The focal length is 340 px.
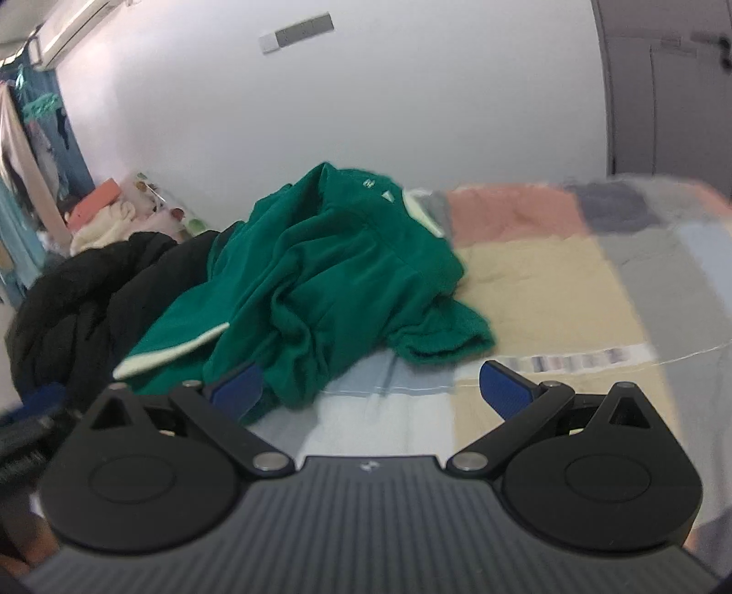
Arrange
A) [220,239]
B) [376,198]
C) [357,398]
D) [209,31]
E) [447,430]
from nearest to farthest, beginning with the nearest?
[447,430] → [357,398] → [376,198] → [220,239] → [209,31]

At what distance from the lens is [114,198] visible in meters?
1.546

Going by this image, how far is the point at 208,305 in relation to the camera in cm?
49.6

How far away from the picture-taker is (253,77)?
1365mm

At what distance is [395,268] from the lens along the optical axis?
0.425 meters

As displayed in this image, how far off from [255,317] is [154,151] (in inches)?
68.48

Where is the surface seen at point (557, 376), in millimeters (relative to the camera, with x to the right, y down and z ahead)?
(194, 87, 311)

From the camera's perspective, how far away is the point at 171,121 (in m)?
1.448

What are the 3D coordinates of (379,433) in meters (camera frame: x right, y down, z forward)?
(0.010, 0.143, 0.328)

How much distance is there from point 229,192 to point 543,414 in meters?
1.892

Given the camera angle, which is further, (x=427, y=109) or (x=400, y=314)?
(x=427, y=109)

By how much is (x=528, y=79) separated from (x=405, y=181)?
0.840 m

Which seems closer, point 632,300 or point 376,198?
point 632,300

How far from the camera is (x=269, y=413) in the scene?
388 millimetres

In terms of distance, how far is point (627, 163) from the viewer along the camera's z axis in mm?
1266

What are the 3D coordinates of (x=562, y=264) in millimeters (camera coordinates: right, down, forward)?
(268, -38, 428)

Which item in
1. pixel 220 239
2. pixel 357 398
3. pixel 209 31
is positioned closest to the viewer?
pixel 357 398

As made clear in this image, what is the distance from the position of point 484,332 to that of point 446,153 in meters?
1.436

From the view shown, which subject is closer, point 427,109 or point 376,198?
point 376,198

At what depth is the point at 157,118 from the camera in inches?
56.31

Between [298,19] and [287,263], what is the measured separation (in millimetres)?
1463

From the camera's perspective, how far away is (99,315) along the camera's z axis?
56.5 cm

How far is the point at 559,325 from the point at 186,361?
479 mm
